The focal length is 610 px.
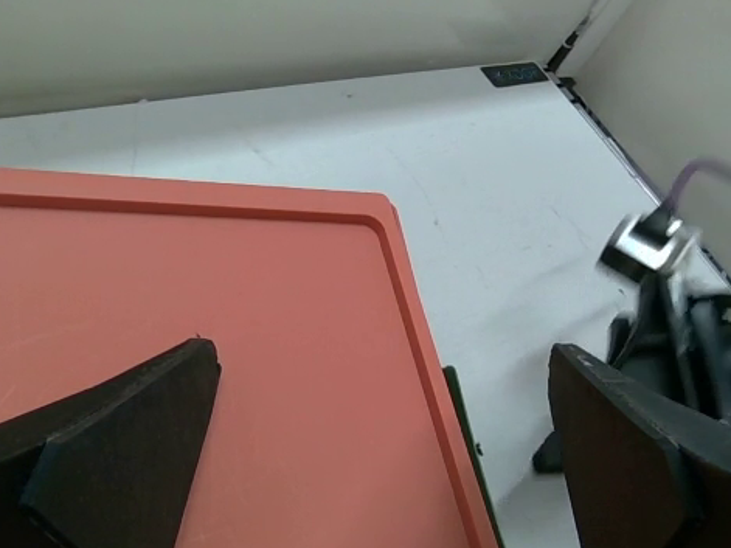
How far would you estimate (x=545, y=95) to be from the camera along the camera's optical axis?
72.8cm

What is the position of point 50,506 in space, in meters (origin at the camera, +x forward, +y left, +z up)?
(0.083, 0.042, -0.031)

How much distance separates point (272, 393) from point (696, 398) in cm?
24.8

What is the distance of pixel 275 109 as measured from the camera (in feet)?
1.74

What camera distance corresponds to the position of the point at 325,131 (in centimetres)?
53.9

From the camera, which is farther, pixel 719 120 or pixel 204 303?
pixel 719 120

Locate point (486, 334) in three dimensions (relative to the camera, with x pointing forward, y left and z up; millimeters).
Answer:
(486, -98, -49)

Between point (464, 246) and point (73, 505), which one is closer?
point (73, 505)

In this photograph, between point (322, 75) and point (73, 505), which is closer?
point (73, 505)

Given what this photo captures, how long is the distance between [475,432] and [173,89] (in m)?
0.36

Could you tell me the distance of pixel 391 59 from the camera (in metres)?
0.63

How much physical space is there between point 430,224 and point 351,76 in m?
0.19

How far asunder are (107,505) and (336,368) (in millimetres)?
80

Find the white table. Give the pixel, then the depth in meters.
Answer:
(505, 174), 0.611 meters

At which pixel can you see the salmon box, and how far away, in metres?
(225, 345), 0.162 metres

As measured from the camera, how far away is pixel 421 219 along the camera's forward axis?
526 millimetres

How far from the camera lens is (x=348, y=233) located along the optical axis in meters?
0.20

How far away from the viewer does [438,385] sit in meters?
0.18

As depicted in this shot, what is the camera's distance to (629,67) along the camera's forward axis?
2.604 feet
